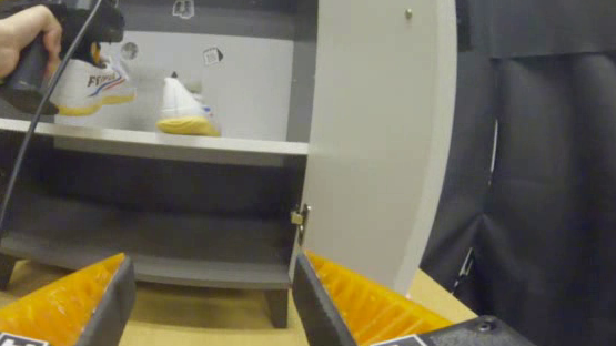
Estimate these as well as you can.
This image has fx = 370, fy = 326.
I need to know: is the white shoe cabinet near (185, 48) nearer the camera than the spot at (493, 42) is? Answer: Yes
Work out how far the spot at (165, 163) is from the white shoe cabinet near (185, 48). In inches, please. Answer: 10.5 inches
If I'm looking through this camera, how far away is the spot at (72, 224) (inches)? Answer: 19.5 inches
